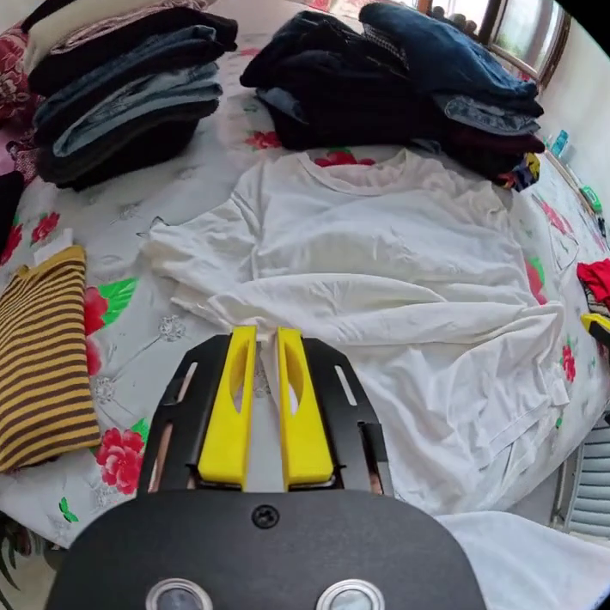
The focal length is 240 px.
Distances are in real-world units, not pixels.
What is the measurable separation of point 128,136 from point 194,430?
0.522 metres

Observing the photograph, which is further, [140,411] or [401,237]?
[401,237]

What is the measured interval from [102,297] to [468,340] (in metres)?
0.553

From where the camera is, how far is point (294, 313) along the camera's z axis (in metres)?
0.302

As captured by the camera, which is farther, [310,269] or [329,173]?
[329,173]

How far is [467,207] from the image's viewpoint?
447mm

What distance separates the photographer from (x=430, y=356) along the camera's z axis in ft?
1.005

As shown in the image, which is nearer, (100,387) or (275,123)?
(100,387)

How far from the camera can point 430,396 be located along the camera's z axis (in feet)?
0.936

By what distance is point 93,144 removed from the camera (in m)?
0.274

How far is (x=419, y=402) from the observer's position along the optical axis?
281 mm

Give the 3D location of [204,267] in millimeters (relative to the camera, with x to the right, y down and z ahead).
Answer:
(-137, -54, 313)

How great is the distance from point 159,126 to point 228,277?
13.82 inches

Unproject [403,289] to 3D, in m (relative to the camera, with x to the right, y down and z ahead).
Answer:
(0.143, -0.024, 0.340)

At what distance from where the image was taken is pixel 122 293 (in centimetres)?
28.7

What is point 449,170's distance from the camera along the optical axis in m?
0.501

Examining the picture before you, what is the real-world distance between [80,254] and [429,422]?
565 mm

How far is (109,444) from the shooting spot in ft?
0.676

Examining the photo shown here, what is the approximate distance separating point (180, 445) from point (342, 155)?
54.8 cm

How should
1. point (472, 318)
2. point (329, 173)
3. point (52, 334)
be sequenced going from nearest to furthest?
point (52, 334)
point (472, 318)
point (329, 173)

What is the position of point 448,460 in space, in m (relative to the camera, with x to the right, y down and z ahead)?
(0.203, 0.200, 0.253)

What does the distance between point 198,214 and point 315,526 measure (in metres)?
0.412

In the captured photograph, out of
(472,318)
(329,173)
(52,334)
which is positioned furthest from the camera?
(329,173)
